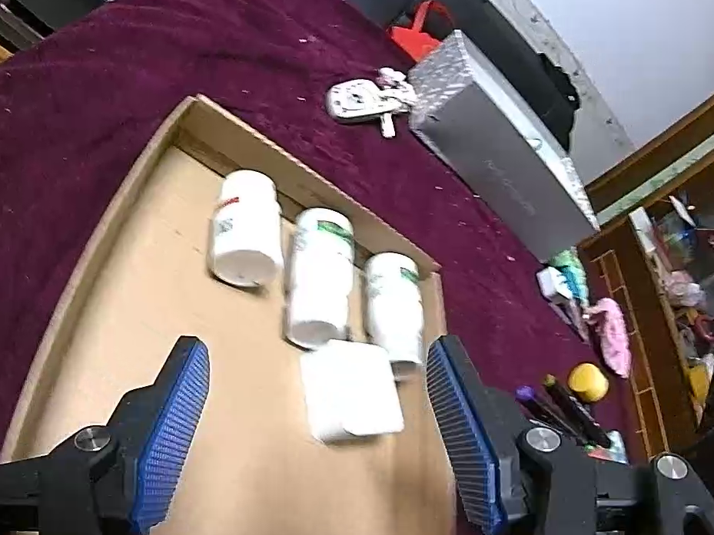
Query: Toward the grey box at x=471, y=116 in the image: is the white bottle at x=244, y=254 moved up or down?
Result: Up
Query: Is the white bottle over 0.022 meters across? Return a boolean.
Result: True
Query: How does the grey box at x=471, y=116 compare with the white bottle in distance from the camera? Answer closer or farther.
Result: Farther
Query: Which horizontal direction does the white bottle take toward the grey box at x=471, y=116 in this image, right or left?
Result: Right
